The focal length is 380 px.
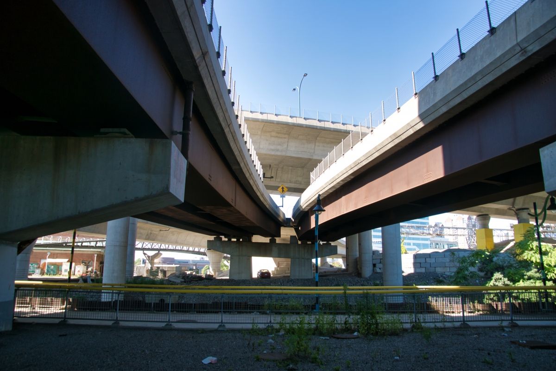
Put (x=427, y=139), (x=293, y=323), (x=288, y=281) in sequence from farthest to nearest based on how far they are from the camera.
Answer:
1. (x=288, y=281)
2. (x=427, y=139)
3. (x=293, y=323)

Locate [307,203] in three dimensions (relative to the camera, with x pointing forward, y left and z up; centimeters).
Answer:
(2288, -179, -108)

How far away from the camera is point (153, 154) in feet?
23.1

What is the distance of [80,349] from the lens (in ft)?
25.1

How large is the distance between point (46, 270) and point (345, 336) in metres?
87.3

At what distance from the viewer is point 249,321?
11.6m

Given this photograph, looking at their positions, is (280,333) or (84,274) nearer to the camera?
(280,333)

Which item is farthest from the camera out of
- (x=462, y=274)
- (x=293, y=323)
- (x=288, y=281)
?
(x=288, y=281)

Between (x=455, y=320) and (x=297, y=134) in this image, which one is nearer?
(x=455, y=320)

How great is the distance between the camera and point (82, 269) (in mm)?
72812

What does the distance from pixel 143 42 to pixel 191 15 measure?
955mm

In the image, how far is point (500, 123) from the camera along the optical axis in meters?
8.55

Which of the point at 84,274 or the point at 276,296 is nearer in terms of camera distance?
the point at 276,296

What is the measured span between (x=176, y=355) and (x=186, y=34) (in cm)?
598

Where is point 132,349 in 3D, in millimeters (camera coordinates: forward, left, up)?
(7746, 2997, -3378)

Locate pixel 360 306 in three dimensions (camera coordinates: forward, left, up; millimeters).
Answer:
(10758, -2349, -3461)

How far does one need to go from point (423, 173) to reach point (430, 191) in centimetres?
162

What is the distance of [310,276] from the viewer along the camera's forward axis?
38438 millimetres

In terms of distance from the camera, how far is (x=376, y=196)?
1453cm

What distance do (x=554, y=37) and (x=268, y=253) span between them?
33459 mm

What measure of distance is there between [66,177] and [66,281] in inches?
1476

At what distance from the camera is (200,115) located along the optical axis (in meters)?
10.2

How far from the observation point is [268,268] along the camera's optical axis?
240 ft
